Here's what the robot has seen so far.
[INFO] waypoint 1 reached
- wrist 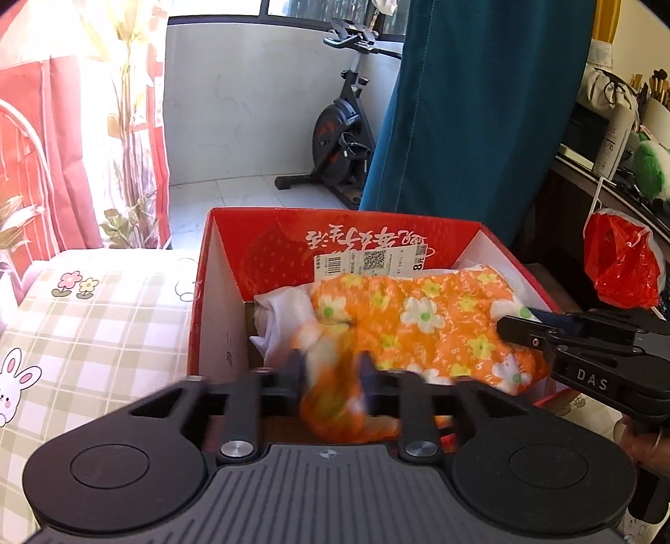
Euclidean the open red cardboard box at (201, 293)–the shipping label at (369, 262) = 195 mm.
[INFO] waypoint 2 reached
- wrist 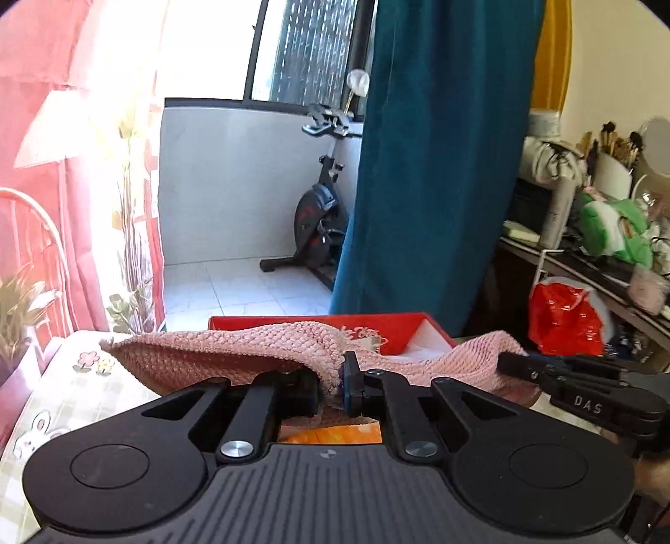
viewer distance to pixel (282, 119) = 1782 mm.
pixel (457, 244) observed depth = 505 mm.
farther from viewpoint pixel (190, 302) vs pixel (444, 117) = Pixel (190, 302).
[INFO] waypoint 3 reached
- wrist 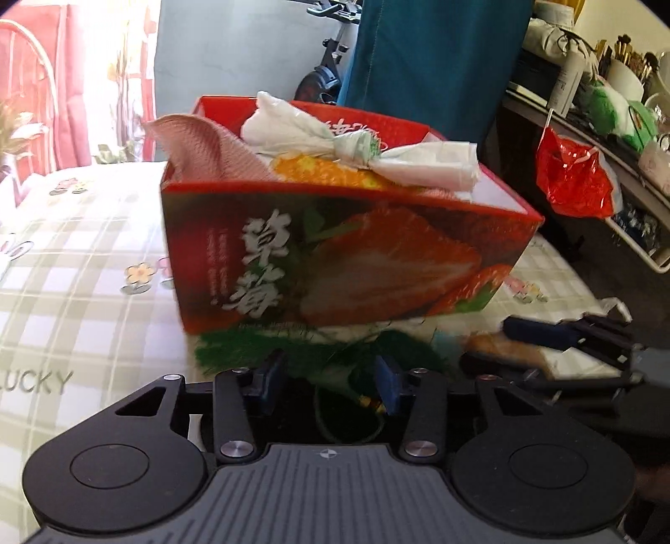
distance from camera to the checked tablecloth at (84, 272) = 233 mm.
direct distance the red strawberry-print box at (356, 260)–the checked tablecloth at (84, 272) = 257 mm.
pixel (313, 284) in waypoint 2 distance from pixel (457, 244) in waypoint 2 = 1405 mm.
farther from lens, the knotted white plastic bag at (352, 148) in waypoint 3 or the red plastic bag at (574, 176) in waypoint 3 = The red plastic bag.
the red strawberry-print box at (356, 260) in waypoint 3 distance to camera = 208 mm.
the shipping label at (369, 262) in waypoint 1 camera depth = 334 mm.
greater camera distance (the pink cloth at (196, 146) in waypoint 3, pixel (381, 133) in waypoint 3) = Pixel (381, 133) in waypoint 3.
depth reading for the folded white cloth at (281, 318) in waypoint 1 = 236 mm.
